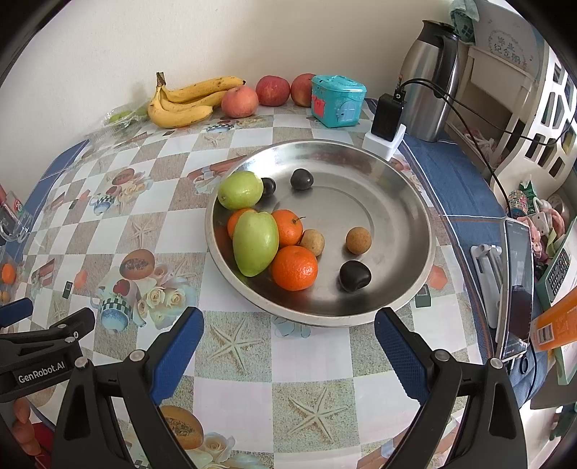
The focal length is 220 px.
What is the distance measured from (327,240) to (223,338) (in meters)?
0.136

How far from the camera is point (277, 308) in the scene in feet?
0.503

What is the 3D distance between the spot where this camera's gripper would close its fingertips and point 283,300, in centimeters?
4.8

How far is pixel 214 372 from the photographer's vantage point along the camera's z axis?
15.3 centimetres

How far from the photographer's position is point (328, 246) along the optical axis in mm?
218

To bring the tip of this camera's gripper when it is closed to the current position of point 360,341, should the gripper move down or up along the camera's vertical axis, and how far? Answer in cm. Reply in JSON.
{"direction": "down", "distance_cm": 4.2}

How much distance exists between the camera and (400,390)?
0.465 ft

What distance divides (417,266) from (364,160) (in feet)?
0.498

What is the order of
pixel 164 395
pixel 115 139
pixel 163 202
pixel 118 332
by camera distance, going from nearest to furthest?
pixel 164 395
pixel 118 332
pixel 163 202
pixel 115 139

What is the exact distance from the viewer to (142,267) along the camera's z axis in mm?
204

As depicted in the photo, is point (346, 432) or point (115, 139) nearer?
point (346, 432)

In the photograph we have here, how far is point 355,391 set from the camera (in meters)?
0.145

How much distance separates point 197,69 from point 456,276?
0.630 meters

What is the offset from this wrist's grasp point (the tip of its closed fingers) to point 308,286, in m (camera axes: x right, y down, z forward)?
(0.016, -0.005, 0.050)

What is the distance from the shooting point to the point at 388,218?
0.770ft

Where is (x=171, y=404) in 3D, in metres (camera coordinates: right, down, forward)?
(-0.098, 0.132, 0.133)

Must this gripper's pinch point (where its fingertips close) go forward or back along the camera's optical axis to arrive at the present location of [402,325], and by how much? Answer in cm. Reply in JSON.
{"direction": "back", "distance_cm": 4.4}

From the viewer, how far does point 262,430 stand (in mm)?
127

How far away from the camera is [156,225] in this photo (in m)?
0.233

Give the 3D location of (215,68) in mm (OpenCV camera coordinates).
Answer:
(-167, -418, 370)

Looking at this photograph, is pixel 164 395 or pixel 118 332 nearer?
pixel 164 395

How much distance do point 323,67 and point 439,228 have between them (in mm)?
433

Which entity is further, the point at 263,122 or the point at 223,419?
the point at 263,122

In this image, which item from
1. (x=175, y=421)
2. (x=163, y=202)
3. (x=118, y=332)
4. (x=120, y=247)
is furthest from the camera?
(x=163, y=202)

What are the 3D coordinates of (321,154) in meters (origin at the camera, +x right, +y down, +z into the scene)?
(0.044, -0.121, 0.268)

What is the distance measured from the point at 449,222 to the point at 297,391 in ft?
0.885

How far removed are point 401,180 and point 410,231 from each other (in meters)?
0.064
